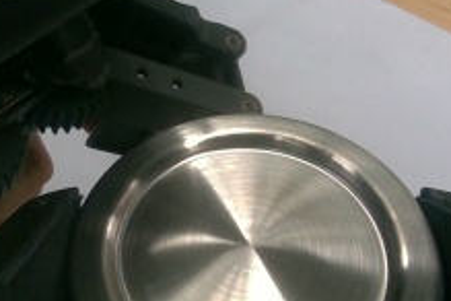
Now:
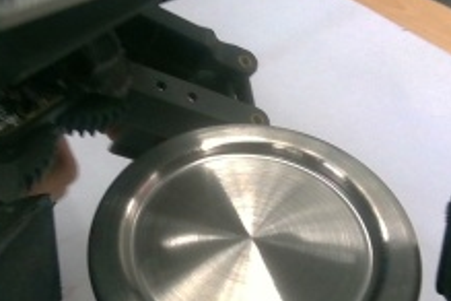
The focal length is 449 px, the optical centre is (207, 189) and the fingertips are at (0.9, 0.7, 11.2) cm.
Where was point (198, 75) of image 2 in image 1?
[182, 58]
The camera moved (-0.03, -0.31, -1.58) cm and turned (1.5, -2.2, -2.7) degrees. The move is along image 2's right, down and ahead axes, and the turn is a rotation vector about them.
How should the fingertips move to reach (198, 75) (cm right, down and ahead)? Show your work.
In image 1: (182, 58)
Lens distortion: small
With the camera's turn undone = (182, 58) rotated by (-1.5, 2.2, 2.7) degrees = (205, 70)
Disparity in x = 205 − 198 = 7 px, too small to triangulate
Depth by eye ≈ 17.8 cm
Right of the camera = (x − centre x) × depth / focal length = (198 − 207) × 17.8 / 449 = -0.4 cm
Down from the camera = (y − centre y) × depth / focal length = (75 − 189) × 17.8 / 449 = -4.5 cm
From the fingertips = (right, down, depth) − fingertips = (-0.4, -4.5, 17.8) − (0.9, 0.7, 11.2) = (-1.3, -5.2, 6.6) cm
Between the fingers? no
